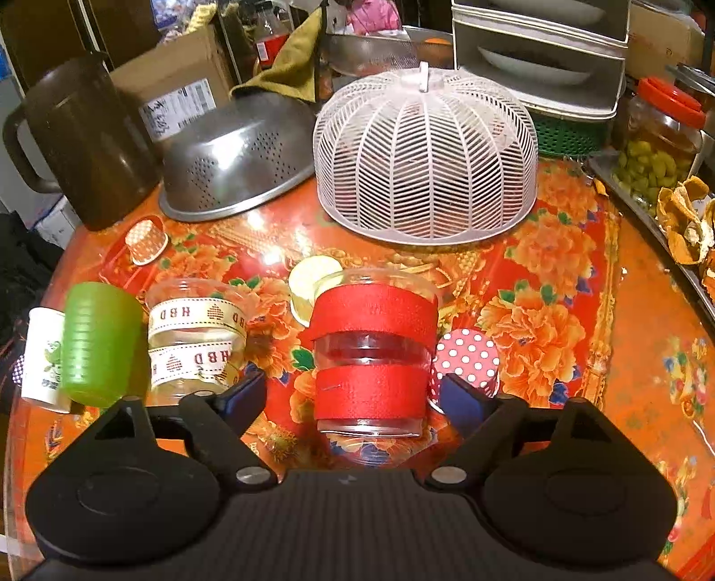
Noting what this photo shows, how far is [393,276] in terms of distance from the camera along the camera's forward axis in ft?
0.51

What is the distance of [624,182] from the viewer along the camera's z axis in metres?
0.24

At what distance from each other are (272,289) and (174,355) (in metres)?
0.11

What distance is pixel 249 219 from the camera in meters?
0.31

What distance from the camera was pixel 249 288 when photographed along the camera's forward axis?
0.830ft

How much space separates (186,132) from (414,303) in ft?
1.19

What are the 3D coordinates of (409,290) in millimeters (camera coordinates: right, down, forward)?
(26, -4, 151)

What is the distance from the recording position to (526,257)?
0.23m

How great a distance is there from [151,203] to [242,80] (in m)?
0.24

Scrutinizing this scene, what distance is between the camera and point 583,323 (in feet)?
0.63

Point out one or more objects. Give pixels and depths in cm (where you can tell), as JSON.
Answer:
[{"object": "orange floral table", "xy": [547, 343], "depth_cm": 18.9}, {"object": "red dotted cup", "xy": [467, 362], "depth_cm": 15.8}, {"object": "white mesh food cover", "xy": [424, 156]}]

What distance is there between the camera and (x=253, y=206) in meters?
0.31

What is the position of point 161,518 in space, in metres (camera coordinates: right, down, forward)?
(-0.031, 0.036, 0.039)

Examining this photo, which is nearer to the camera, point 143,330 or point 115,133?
point 143,330

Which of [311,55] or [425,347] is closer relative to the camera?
[425,347]

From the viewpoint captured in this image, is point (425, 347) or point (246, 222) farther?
point (246, 222)

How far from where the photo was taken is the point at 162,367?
153 mm

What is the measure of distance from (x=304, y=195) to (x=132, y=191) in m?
0.26
